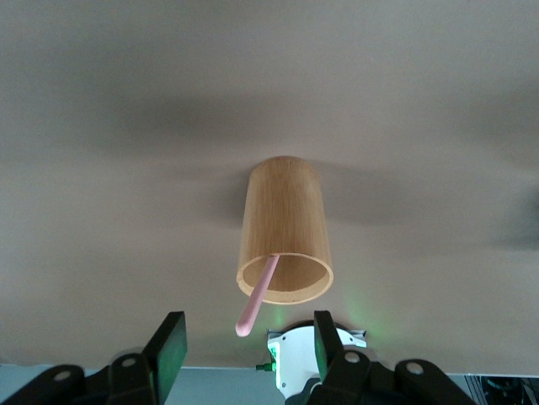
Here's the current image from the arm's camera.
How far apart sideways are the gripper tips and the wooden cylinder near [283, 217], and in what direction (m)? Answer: 0.023 metres to the right
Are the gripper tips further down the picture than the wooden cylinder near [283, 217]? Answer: Yes
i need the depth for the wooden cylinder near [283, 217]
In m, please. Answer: 0.293 metres
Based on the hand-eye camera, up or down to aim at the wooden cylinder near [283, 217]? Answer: Up
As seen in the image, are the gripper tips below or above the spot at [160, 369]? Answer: Above
